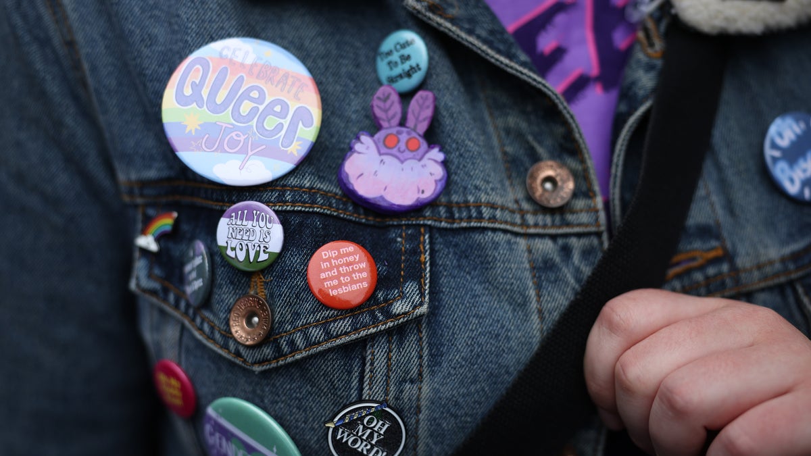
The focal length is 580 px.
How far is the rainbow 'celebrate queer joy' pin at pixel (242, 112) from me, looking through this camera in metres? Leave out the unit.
0.209
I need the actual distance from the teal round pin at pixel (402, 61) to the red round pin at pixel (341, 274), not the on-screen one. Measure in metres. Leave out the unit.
0.090
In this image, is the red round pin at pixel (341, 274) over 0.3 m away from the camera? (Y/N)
N
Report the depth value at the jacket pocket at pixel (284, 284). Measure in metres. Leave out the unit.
0.205
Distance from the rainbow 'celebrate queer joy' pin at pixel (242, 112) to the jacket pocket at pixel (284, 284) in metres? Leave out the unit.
0.064
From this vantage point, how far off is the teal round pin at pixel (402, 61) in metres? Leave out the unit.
0.231
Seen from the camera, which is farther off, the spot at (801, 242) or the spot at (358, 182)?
spot at (801, 242)
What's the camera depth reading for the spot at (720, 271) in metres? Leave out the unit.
0.240
